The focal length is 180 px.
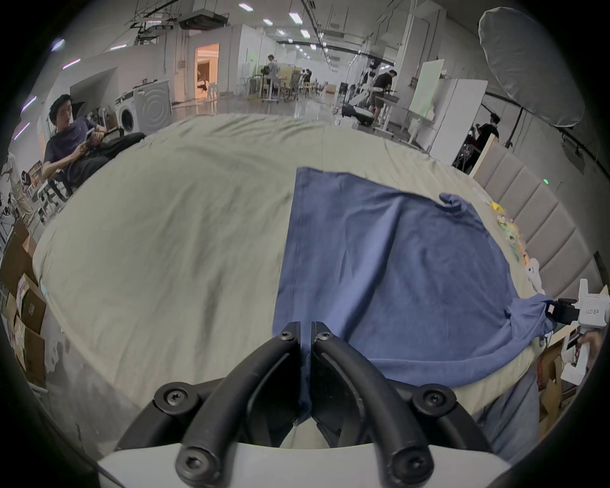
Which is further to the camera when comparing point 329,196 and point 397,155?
point 397,155

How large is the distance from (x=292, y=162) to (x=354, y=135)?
1.662 feet

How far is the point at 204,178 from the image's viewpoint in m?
0.337

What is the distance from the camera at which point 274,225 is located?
0.280 m

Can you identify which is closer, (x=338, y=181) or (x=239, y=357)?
(x=239, y=357)

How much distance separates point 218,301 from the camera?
0.190 meters

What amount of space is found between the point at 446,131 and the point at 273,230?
3589mm

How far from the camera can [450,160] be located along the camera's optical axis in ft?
6.537

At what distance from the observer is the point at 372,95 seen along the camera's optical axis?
2.716m

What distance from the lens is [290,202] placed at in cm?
31.9

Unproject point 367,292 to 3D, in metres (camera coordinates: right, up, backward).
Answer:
(0.080, -0.062, -0.219)

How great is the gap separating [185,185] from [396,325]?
1.483ft

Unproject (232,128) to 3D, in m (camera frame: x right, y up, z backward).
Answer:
(-0.289, 0.463, -0.585)

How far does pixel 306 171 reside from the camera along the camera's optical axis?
15.46 inches

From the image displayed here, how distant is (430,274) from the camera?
266 mm

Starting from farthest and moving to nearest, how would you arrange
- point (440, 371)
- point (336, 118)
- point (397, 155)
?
point (336, 118), point (397, 155), point (440, 371)

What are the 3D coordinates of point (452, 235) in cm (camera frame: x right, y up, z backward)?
(36.9, 2.2, -35.5)

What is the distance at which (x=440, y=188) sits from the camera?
53.1cm

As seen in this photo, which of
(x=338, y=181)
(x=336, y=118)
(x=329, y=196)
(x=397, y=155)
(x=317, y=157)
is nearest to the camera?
(x=329, y=196)

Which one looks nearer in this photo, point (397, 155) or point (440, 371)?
point (440, 371)

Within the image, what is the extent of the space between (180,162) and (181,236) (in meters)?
0.287

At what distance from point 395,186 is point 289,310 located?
43.2 cm

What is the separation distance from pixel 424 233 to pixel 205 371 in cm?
43.4
